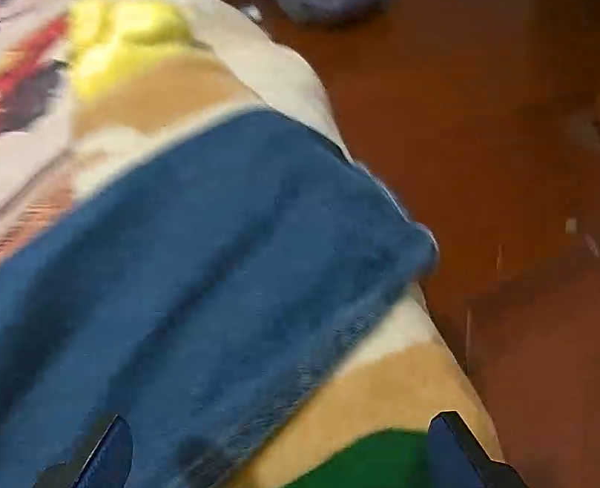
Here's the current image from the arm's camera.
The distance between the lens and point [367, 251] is 0.21m.
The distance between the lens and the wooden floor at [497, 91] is 1.02m.
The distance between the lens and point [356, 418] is 0.15m.
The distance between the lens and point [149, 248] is 0.19m.
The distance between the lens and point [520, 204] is 0.84m.
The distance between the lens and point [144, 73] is 0.29m.
